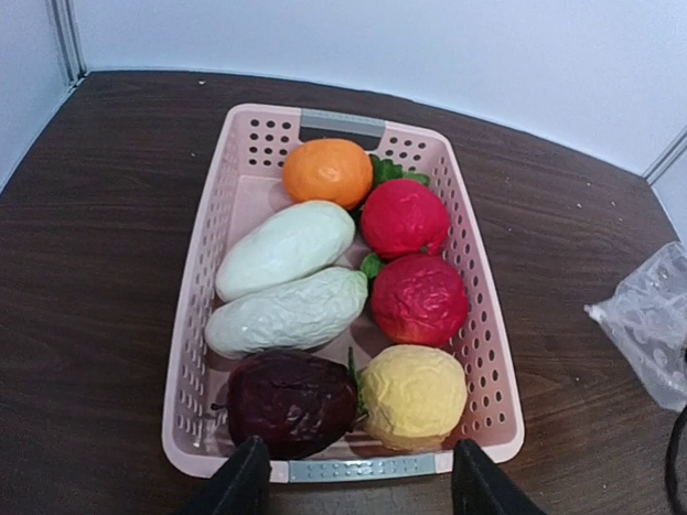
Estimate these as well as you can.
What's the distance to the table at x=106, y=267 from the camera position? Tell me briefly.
285 millimeters.

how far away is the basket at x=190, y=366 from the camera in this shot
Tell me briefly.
203 millimeters or so.

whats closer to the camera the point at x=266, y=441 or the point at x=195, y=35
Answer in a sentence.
That's the point at x=266, y=441.

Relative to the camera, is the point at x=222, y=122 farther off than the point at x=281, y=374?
Yes.

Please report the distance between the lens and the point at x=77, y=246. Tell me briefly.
Looks like 289 millimeters.

